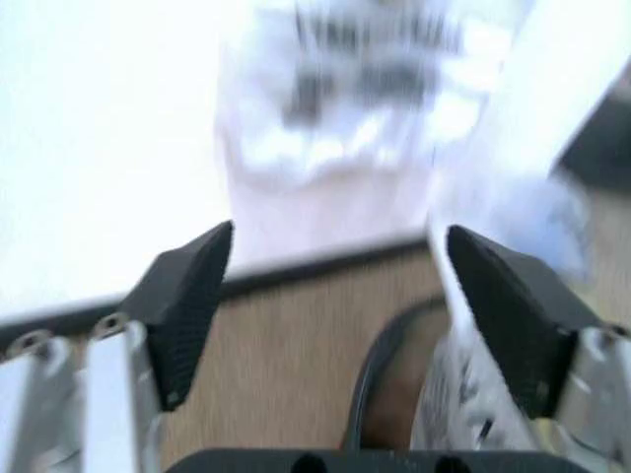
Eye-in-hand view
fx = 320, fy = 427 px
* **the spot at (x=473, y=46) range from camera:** 0.35 meters.
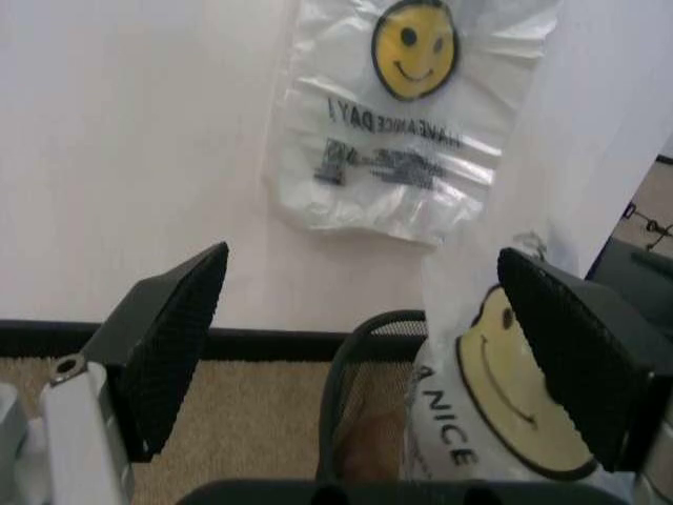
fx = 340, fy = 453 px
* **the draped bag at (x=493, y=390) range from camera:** 0.27 meters.
